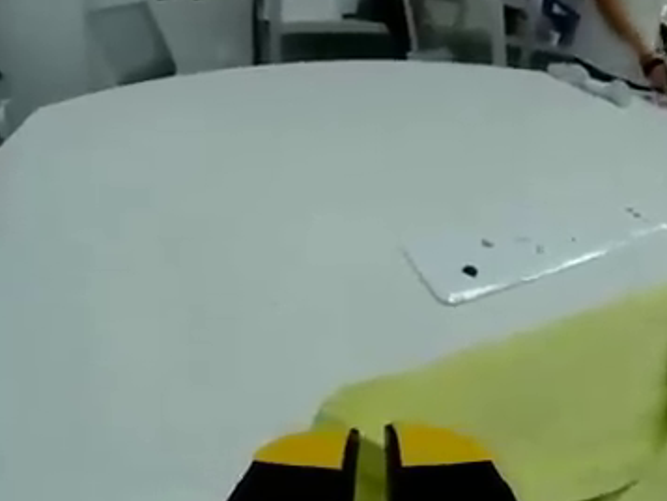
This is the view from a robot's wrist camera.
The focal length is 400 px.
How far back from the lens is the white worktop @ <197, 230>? 26.5 centimetres or so.
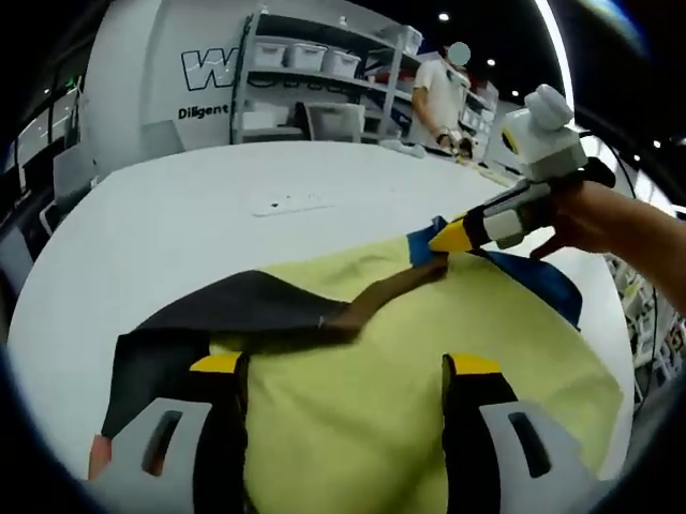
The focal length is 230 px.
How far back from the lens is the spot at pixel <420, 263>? 22.1 centimetres or so.
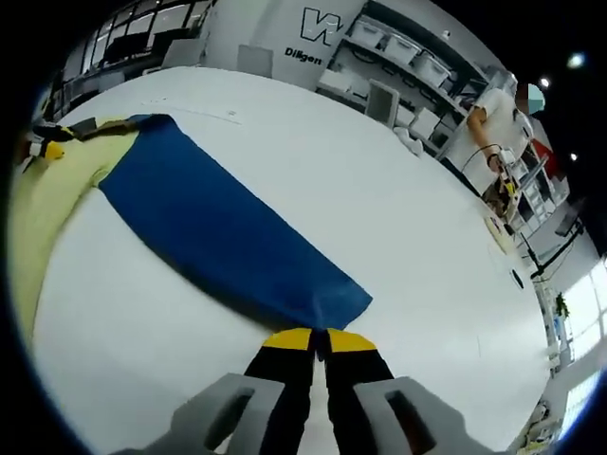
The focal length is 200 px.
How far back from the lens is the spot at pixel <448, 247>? 30.4 centimetres or so.
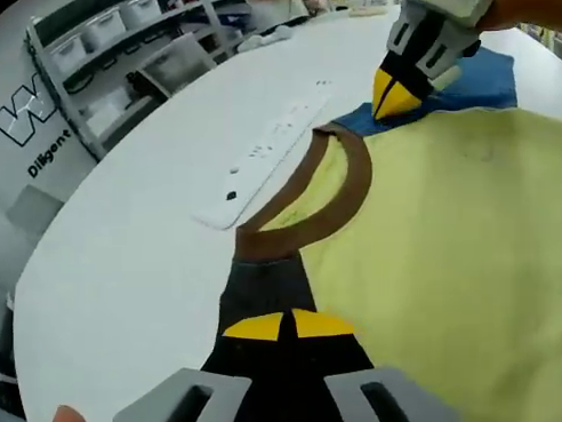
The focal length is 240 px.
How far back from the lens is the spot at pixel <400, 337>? 9.2 centimetres or so.
